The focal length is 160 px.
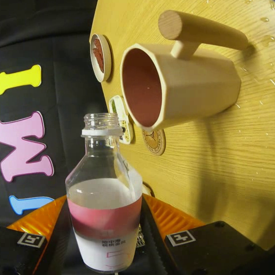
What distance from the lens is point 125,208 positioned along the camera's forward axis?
0.341 ft

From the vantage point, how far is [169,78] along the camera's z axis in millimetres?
91

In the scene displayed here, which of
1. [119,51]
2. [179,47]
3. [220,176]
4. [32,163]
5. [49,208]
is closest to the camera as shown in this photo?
[179,47]

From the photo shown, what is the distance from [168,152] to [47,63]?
876 mm

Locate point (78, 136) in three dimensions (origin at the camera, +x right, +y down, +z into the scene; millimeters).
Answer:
(-274, -7, 716)

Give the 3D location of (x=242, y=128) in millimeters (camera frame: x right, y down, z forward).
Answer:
(109, -8, 140)

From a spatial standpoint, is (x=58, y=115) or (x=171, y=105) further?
(x=58, y=115)

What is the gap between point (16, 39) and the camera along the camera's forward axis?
2.075ft

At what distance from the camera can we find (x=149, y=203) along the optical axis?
0.129m

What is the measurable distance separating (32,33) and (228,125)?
1172 millimetres

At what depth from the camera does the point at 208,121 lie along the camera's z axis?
18.5 cm

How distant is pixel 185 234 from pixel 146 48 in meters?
0.136

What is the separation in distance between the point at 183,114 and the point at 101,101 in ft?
2.361

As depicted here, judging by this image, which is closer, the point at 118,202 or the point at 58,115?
the point at 118,202

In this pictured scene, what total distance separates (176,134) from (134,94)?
129 millimetres

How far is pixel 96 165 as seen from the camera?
11.1 centimetres

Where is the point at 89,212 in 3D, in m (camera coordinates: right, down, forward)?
(-0.031, 0.061, 0.098)

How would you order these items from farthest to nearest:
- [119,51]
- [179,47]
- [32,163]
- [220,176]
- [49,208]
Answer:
[32,163] → [119,51] → [220,176] → [49,208] → [179,47]

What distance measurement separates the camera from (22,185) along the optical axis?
601mm

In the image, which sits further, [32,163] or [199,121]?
[32,163]

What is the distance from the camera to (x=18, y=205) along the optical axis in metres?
0.572

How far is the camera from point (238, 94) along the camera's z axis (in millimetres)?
132

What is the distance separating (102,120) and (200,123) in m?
0.139
